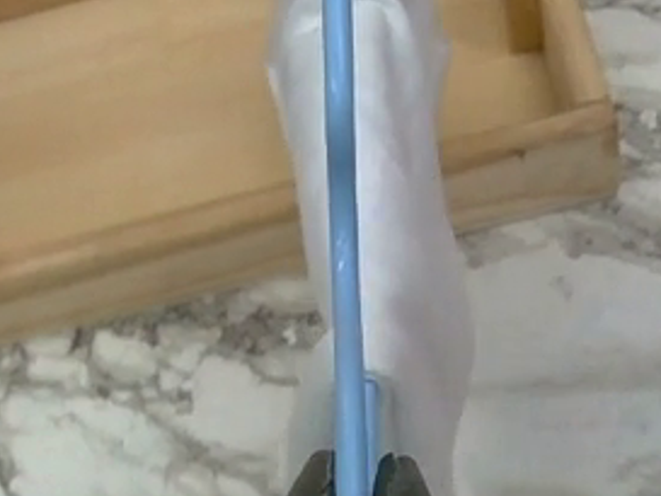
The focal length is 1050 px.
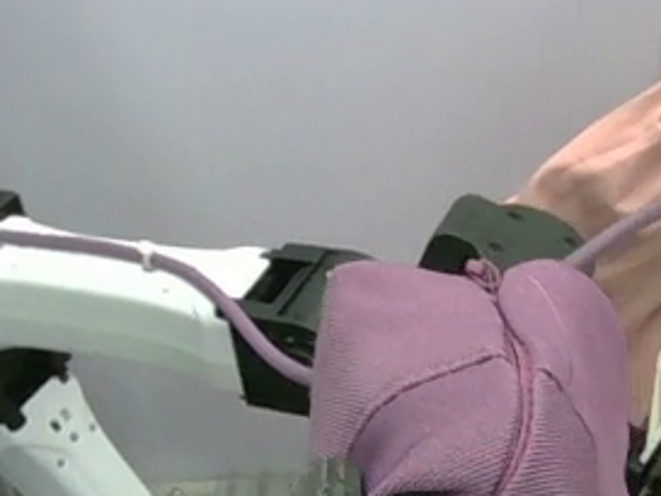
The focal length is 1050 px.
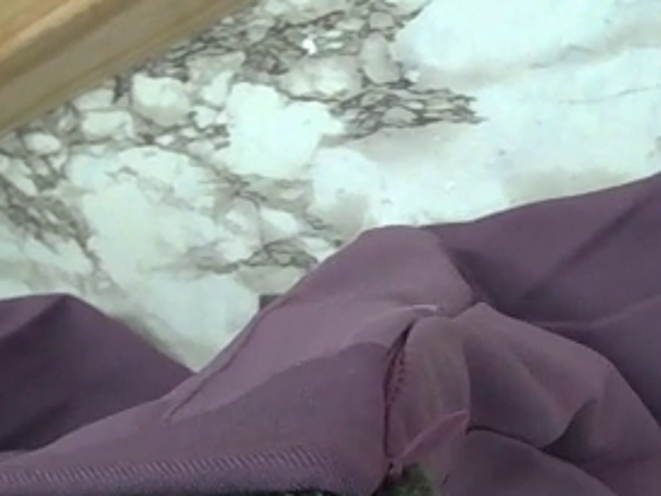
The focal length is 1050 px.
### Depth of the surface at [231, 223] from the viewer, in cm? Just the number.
47.7

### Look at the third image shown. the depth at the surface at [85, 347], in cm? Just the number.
43.9

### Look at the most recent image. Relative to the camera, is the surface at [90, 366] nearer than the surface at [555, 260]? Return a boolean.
False

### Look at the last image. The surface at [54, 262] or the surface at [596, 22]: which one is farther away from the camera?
surface at [54, 262]

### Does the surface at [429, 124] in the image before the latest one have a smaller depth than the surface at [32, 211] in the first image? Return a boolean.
False

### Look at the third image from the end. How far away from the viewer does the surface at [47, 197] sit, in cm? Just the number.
57.3

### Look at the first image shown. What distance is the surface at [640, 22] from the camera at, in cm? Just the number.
55.0

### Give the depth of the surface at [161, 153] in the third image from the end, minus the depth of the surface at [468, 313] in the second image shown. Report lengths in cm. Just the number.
41.7

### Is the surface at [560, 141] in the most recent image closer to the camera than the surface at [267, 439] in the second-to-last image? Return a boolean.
True

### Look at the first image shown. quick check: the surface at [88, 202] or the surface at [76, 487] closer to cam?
surface at [76, 487]

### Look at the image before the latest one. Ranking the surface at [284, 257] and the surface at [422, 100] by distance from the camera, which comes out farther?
surface at [422, 100]

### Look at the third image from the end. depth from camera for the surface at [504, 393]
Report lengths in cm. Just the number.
45.6

